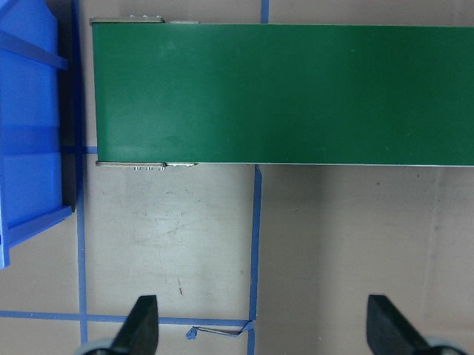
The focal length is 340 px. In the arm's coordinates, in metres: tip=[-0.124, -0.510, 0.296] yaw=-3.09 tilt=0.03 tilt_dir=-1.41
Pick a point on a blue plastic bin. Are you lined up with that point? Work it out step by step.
Blue plastic bin: pixel (32, 207)
Where the gripper would land: (250, 202)
Gap right in the image: about -0.249 m
Gap up in the image: about 0.011 m
Image right, in the arm's axes = (cos(yaw), sin(yaw)) = (cos(-3.09), sin(-3.09)) = (-0.999, -0.052)
Image up, in the arm's axes = (-sin(yaw), cos(yaw)) = (0.052, -0.999)
Move = gap right * image right + gap up * image up = -0.249 * (-0.999, -0.052) + 0.011 * (0.052, -0.999) = (0.249, 0.002) m
New position = tip + move = (-0.124, -0.510) + (0.249, 0.002) = (0.125, -0.508) m
Distance to move = sqrt(0.249^2 + 0.002^2) = 0.249 m
Lined up (within 0.02 m)? 0.249 >= 0.02, so no
